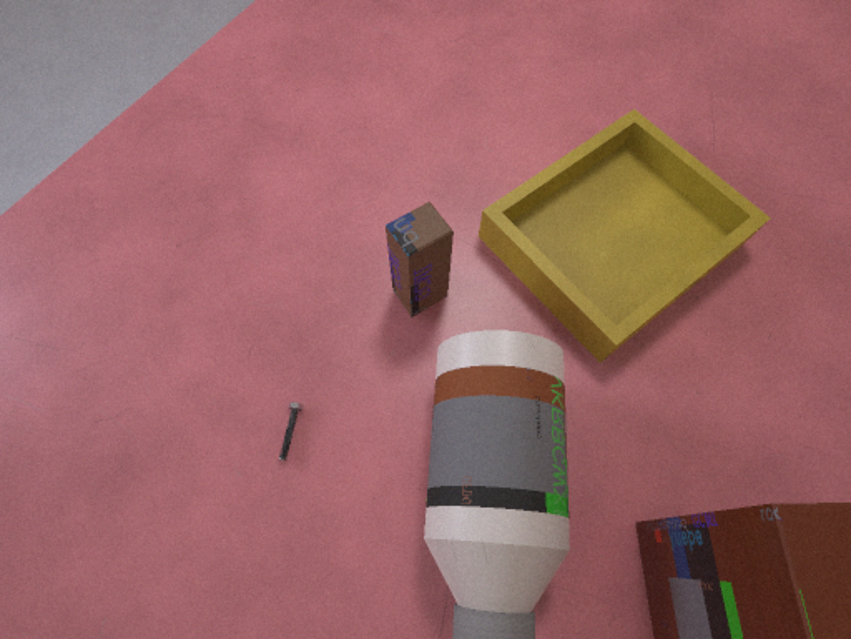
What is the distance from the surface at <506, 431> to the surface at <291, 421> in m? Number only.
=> 0.11
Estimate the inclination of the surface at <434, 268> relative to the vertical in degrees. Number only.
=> 0
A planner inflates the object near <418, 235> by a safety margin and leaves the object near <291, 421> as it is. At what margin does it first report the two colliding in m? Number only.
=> 0.07
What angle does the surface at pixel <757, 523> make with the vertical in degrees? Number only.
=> 0
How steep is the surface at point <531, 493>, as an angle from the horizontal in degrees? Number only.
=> 19
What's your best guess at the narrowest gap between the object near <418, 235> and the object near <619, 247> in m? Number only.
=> 0.04
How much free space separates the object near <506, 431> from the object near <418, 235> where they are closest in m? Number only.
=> 0.03
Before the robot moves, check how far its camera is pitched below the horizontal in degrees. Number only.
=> 66
